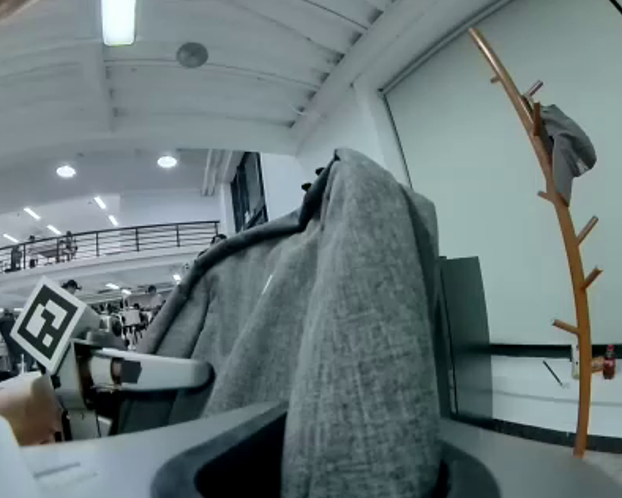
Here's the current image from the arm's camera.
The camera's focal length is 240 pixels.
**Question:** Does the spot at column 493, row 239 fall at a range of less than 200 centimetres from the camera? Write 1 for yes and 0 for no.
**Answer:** 1

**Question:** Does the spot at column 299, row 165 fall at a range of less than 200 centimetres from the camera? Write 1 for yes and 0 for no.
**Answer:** 0

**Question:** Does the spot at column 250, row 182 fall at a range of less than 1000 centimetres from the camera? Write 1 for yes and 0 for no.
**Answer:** 1

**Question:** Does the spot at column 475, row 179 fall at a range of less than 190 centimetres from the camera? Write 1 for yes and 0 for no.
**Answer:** 1

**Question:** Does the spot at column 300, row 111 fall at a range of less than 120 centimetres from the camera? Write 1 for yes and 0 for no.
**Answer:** 0

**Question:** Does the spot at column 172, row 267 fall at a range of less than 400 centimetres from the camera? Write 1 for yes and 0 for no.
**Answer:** 0

